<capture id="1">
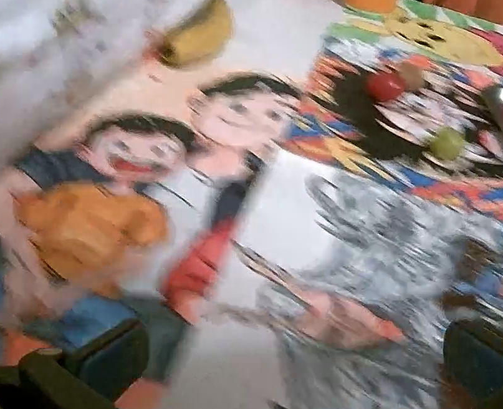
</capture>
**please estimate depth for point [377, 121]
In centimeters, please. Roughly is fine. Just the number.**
35

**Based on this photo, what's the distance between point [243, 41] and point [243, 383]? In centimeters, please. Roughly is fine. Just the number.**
36

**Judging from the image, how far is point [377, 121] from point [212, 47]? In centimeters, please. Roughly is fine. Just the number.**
16

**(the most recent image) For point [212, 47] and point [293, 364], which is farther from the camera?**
point [212, 47]

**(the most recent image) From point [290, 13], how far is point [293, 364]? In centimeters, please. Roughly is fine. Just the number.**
47

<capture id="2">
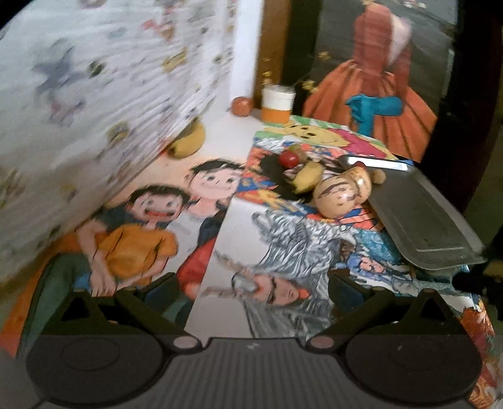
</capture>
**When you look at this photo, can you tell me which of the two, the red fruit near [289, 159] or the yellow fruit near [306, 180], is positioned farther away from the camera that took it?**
red fruit

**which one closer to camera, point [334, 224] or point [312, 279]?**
point [312, 279]

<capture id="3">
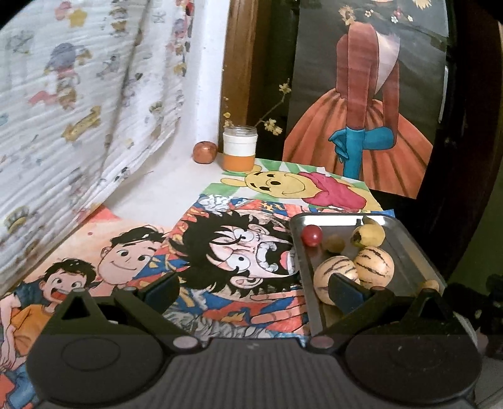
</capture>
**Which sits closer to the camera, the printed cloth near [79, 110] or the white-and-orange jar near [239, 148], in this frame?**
printed cloth

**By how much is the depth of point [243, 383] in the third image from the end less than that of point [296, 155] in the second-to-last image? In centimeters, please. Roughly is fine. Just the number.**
20

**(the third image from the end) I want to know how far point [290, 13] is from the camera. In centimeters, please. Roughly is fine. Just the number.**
54

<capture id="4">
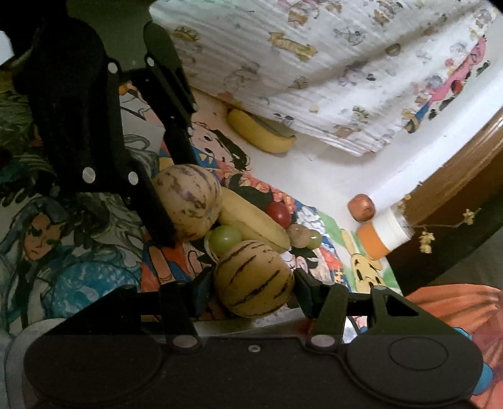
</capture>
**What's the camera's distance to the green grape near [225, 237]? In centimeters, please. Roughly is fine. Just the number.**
18

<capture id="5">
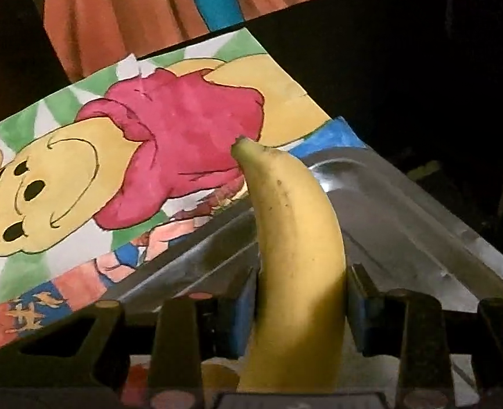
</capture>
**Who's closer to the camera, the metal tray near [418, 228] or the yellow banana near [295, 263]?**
yellow banana

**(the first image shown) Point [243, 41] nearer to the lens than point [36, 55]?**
No

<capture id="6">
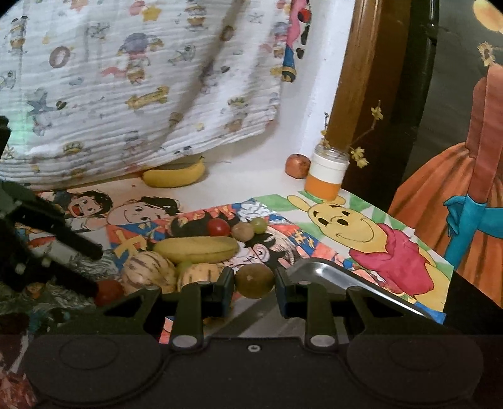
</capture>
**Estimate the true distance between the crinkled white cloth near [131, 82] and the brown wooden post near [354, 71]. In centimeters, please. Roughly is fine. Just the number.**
48

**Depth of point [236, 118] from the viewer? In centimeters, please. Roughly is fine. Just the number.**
42

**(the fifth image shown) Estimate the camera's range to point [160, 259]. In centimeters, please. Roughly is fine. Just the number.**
24

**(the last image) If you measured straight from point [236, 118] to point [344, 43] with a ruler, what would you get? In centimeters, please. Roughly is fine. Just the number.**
37

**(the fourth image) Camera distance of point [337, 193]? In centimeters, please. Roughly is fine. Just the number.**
53

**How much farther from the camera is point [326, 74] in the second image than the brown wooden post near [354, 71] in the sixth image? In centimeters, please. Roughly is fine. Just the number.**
29

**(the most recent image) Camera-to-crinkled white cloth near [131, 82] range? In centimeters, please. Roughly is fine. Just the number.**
28

